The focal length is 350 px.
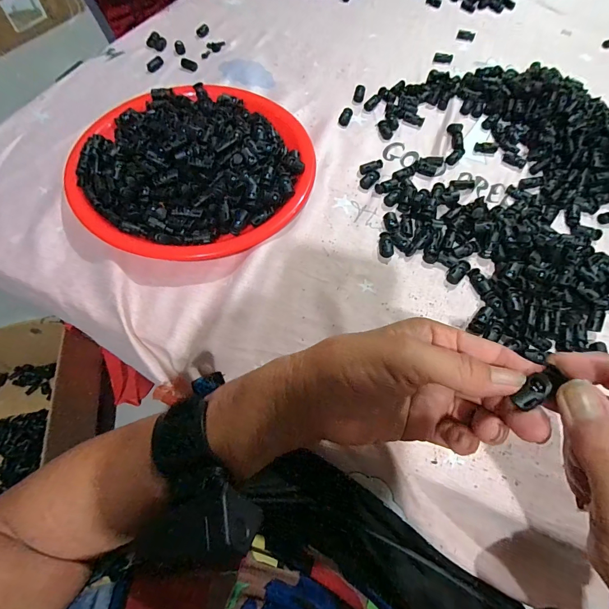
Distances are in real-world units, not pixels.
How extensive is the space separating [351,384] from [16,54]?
173.6 cm

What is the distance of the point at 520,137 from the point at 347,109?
21.8 centimetres

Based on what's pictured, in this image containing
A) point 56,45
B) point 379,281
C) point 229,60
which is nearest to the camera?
point 379,281

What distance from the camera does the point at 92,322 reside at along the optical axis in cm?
32.4

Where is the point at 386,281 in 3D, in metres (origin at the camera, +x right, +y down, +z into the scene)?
(0.082, -0.023, 0.354)

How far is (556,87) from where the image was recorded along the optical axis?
0.452m

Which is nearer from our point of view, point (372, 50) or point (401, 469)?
point (401, 469)

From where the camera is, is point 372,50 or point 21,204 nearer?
point 21,204

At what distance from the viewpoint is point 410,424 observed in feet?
0.724

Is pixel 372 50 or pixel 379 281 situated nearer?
pixel 379 281

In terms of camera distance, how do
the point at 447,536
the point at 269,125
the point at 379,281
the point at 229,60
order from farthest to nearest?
the point at 229,60 > the point at 269,125 > the point at 379,281 > the point at 447,536

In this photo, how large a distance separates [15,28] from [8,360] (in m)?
1.199

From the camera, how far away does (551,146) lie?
1.402 ft

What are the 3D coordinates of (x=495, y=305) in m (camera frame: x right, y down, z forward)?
(0.181, 0.001, 0.336)

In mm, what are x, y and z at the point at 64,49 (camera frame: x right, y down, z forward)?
(-910, -965, 1344)

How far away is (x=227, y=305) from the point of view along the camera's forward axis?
0.322 m

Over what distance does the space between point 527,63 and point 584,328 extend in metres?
0.444

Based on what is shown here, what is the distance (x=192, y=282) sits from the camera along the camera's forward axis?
13.71 inches

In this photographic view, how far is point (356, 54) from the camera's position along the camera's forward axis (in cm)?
53.2

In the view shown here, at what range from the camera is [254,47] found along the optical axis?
0.531 meters

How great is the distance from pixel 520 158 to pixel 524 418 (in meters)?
0.377

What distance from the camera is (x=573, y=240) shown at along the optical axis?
1.172 ft

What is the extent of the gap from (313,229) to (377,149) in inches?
5.91
